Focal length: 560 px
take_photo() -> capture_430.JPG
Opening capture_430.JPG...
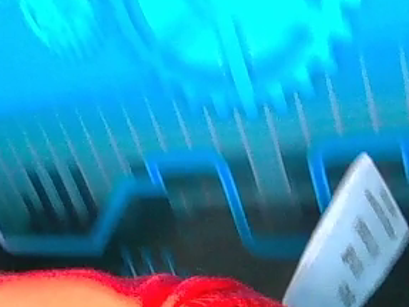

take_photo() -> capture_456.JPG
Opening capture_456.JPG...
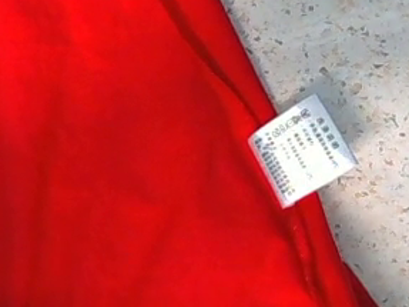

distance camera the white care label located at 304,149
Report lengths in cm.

20.5 centimeters

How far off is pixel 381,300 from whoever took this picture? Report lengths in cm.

20.9 centimeters

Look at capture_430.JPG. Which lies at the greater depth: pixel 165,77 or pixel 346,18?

pixel 165,77

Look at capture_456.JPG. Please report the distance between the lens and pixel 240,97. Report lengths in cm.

22.5 centimeters

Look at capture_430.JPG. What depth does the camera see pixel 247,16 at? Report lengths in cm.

58.3 centimeters

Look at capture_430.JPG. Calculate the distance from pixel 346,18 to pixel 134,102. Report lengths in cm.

27.7 centimeters

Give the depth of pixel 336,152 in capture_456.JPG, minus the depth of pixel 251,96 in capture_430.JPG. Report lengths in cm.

-43.0 centimeters

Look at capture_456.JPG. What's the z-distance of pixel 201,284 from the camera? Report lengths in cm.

22.3 centimeters

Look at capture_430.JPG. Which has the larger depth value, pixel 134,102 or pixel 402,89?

pixel 134,102

